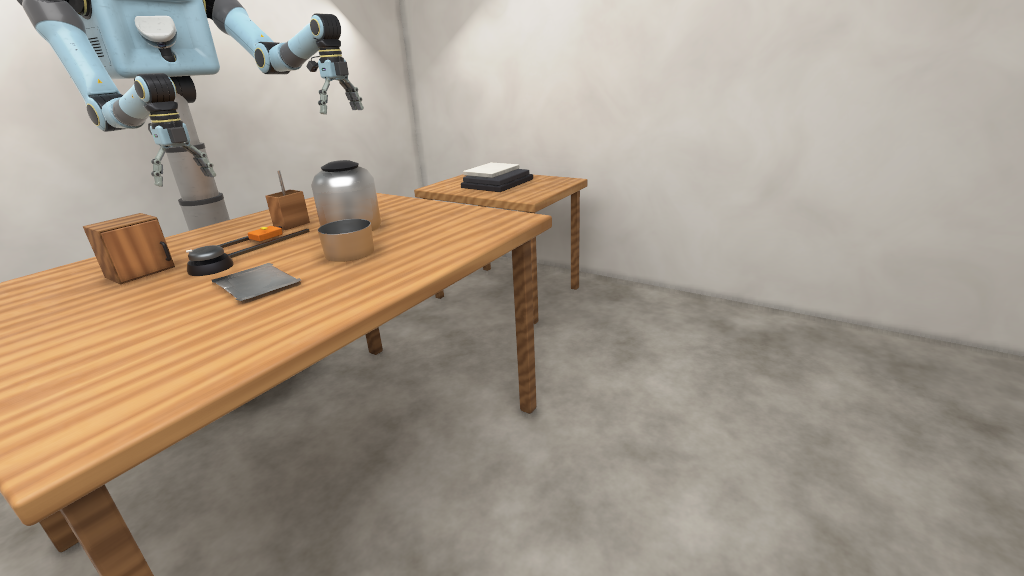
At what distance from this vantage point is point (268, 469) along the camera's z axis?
1560 millimetres

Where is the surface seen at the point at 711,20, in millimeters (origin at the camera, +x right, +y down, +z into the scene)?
(845, -1133, 2062)

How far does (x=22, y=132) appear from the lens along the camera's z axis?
66.11 inches

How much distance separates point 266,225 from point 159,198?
916mm

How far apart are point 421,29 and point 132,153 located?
167.6 cm

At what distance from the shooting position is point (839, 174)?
79.40 inches

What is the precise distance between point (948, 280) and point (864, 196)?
46.1cm

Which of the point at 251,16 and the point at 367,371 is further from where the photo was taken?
the point at 251,16

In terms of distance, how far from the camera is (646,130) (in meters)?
2.380

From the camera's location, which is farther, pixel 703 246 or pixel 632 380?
pixel 703 246

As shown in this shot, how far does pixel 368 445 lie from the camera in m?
1.637

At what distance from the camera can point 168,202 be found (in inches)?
82.22

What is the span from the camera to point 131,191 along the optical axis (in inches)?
77.60

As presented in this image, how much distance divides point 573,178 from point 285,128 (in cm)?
147.6

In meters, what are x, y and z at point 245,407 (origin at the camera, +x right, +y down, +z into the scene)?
(-1.018, 0.457, 1.861)

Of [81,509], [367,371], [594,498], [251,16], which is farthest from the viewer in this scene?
[251,16]

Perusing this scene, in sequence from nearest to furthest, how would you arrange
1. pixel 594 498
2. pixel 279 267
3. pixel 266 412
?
pixel 279 267 < pixel 594 498 < pixel 266 412

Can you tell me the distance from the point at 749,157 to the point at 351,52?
2138mm

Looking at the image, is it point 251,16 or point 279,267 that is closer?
point 279,267

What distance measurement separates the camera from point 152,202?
2.039 m

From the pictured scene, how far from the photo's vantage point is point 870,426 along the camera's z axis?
160.1 centimetres

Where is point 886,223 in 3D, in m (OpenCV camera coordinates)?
(1.531, -0.264, 1.991)

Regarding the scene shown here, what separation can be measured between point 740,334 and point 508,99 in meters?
1.731
